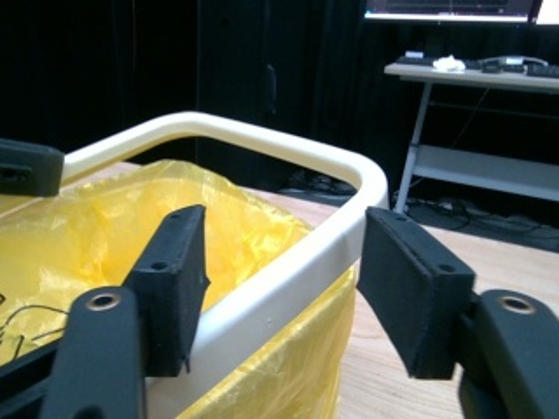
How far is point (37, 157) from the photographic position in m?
0.174

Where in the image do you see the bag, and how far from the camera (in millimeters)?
[100, 219], 231 millimeters

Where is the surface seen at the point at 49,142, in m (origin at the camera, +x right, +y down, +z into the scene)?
(-0.837, -0.245, 1.318)

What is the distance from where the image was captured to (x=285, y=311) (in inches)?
3.72

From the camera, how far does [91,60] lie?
4.426 ft

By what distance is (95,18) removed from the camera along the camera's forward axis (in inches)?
51.44

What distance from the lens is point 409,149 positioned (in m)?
1.754

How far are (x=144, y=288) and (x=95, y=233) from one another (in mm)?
187

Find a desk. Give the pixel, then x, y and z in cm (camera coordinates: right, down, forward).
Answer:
[507, 81], at (72.0, -40.7, 125.3)

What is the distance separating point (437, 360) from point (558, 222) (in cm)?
216.1

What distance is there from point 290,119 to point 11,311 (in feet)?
5.982

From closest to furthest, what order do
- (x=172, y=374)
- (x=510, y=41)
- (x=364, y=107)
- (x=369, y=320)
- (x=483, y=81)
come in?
(x=172, y=374) → (x=369, y=320) → (x=483, y=81) → (x=510, y=41) → (x=364, y=107)

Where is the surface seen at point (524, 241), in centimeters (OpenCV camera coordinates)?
(109.5, 14.5, 177.8)

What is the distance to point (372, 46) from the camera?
1.834 metres

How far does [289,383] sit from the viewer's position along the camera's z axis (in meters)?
0.133

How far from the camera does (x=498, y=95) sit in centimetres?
171.6

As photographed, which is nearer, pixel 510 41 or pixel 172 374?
pixel 172 374

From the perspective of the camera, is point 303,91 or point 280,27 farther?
point 303,91
